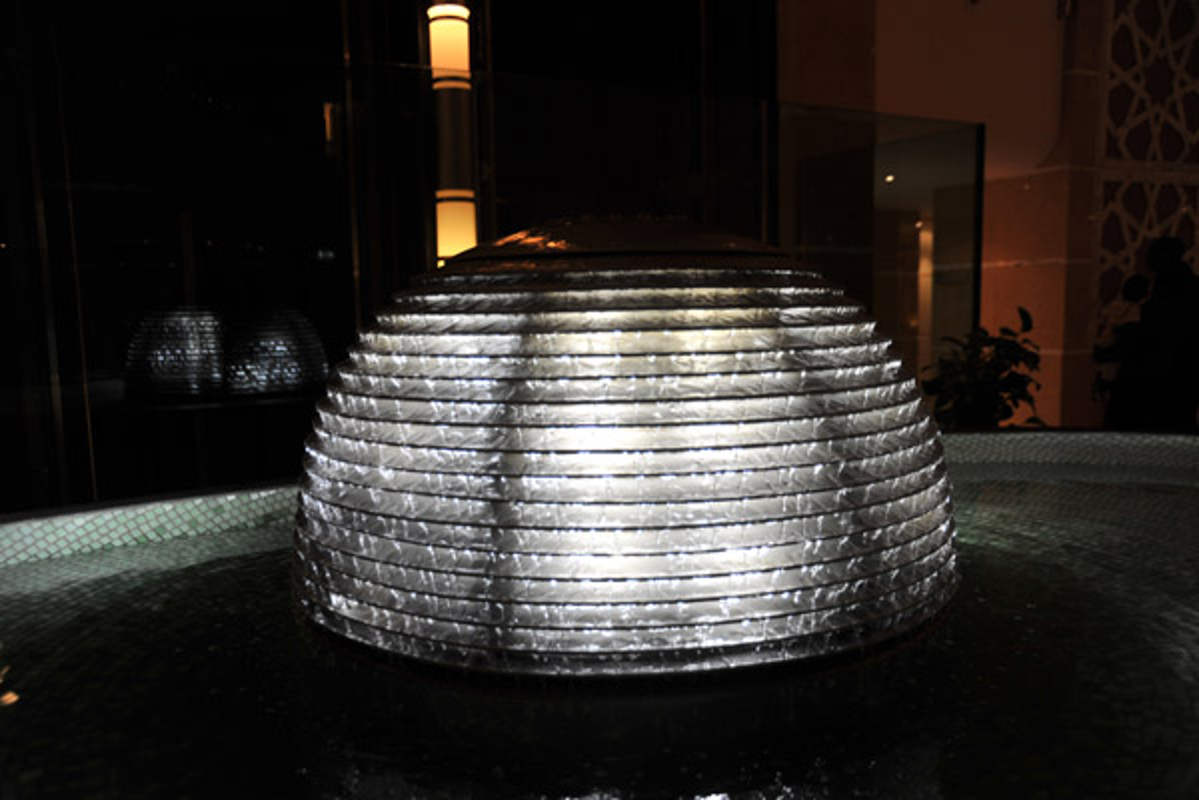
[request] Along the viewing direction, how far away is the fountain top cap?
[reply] 10.2 feet
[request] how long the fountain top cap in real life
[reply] 2.1 feet
